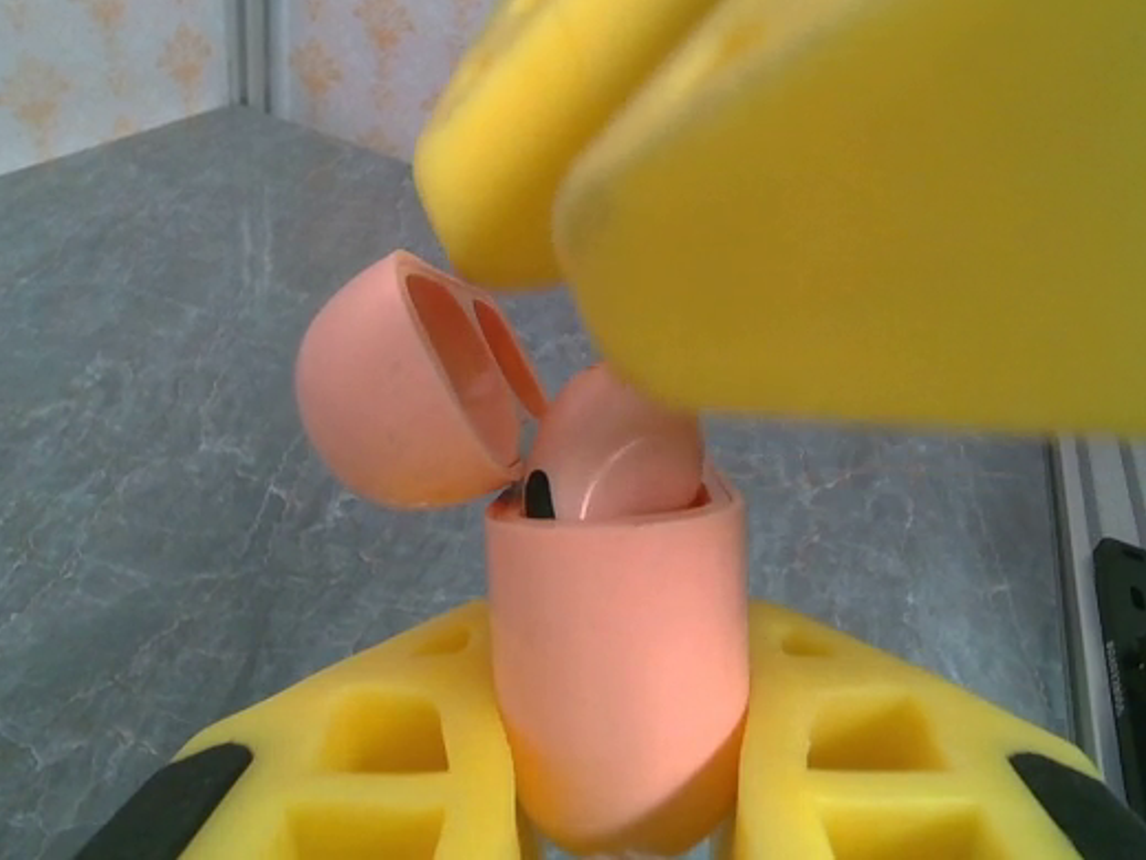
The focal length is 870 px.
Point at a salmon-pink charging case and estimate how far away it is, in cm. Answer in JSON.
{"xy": [618, 594], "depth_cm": 6.1}
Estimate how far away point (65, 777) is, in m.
0.277
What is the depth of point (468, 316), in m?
0.086
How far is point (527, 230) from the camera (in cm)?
7.4
